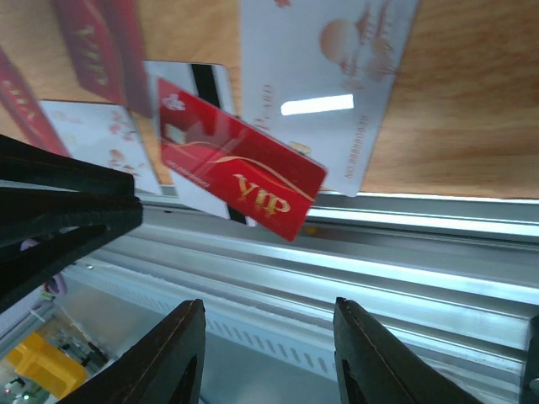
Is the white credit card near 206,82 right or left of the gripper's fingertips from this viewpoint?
left
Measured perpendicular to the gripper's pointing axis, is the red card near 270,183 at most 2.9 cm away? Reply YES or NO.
YES
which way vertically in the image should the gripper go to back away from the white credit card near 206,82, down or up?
down
